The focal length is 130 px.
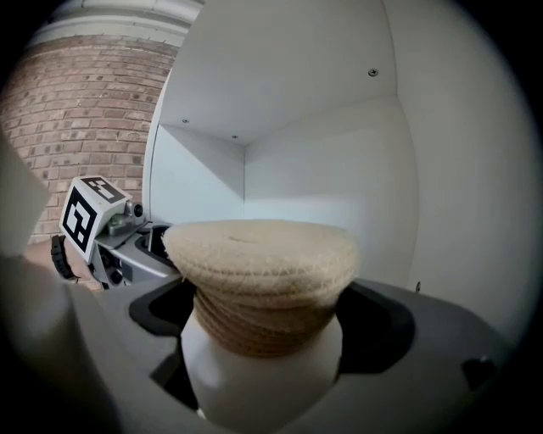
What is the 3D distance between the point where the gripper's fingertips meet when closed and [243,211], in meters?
0.284

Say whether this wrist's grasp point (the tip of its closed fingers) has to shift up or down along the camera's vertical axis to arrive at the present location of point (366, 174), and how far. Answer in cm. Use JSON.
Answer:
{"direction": "up", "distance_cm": 11.6}

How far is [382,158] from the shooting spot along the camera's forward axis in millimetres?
140

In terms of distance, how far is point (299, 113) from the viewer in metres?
0.209

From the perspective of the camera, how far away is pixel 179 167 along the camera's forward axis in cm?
24.1

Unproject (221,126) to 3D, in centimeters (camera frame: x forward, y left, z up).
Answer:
(25.0, 10.7, 20.6)

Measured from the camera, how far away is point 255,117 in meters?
0.226

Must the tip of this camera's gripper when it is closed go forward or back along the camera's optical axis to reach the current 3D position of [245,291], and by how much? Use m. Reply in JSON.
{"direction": "back", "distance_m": 0.054}

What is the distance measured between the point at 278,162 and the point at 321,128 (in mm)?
114

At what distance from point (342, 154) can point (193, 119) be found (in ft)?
0.980

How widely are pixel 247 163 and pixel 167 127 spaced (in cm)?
22.3

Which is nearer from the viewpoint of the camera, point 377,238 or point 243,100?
point 377,238

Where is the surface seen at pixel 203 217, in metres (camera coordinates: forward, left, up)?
(0.291, 0.158, -0.004)

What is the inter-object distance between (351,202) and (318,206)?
57 millimetres

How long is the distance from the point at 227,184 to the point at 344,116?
0.993 ft

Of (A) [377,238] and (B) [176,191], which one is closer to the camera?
(A) [377,238]

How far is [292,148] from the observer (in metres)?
0.248

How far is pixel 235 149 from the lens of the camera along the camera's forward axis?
1.102 ft

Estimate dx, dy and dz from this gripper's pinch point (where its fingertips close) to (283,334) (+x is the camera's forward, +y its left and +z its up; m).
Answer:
(-0.046, -0.016, -0.019)

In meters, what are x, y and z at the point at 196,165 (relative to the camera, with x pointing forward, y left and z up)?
(0.267, 0.170, 0.119)

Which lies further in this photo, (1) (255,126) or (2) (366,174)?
(1) (255,126)

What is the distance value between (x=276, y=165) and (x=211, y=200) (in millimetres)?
179

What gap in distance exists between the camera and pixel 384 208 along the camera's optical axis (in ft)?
0.478

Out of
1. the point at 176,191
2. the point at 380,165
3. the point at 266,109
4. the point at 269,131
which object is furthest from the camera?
the point at 269,131

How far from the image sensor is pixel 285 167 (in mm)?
264

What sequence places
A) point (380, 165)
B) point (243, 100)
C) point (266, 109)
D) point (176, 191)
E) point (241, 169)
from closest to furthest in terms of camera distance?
point (380, 165) < point (243, 100) < point (266, 109) < point (176, 191) < point (241, 169)

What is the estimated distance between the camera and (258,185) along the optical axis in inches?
12.82
